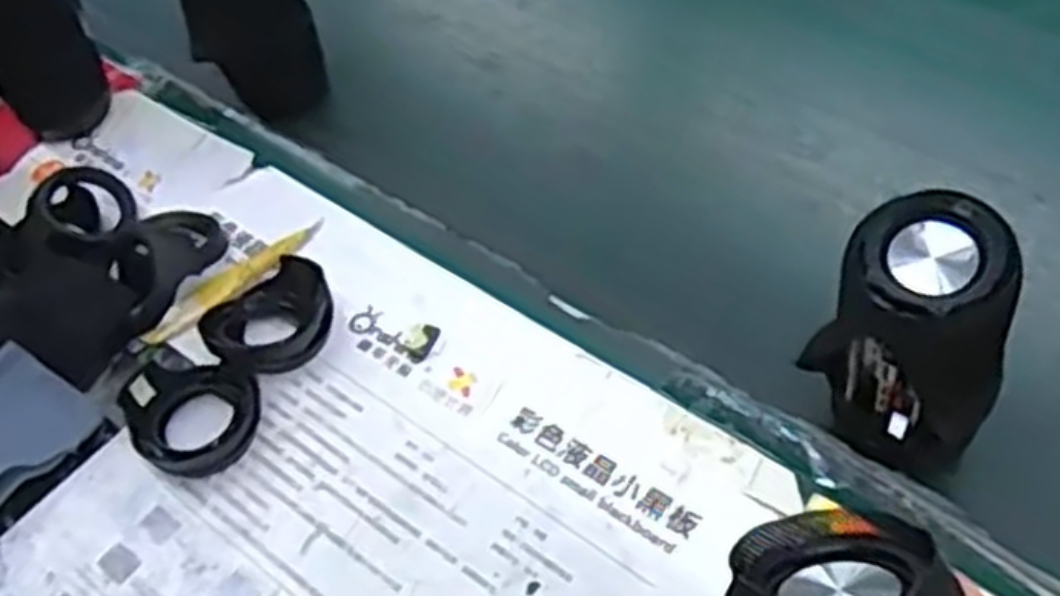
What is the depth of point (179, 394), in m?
0.54
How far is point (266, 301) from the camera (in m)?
0.57
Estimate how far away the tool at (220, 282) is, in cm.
62.7
